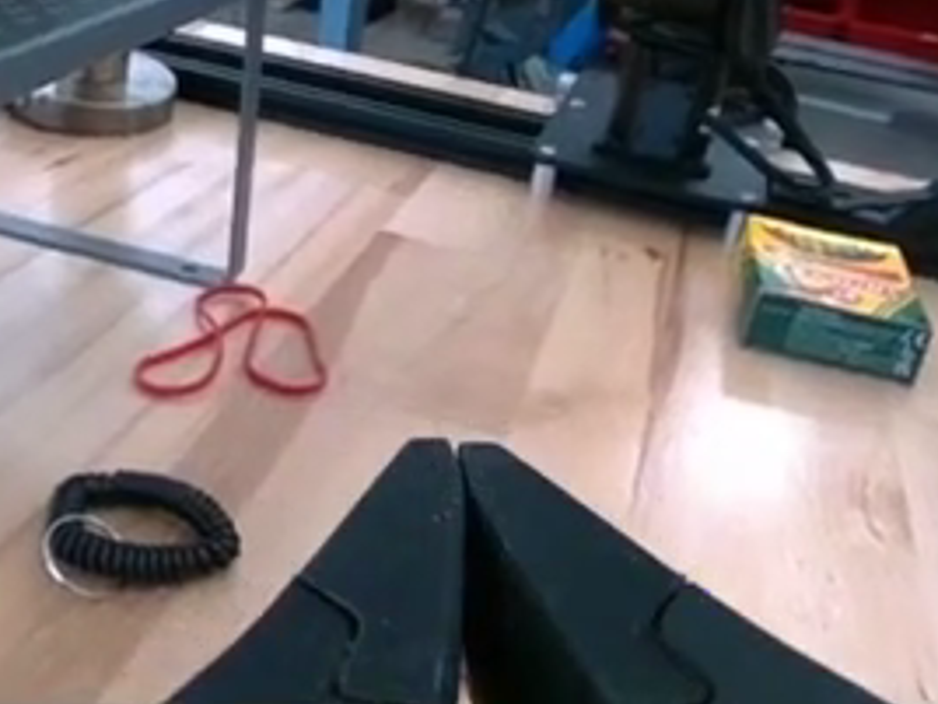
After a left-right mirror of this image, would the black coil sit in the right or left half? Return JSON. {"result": "right"}
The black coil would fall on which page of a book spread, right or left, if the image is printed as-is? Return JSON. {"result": "left"}
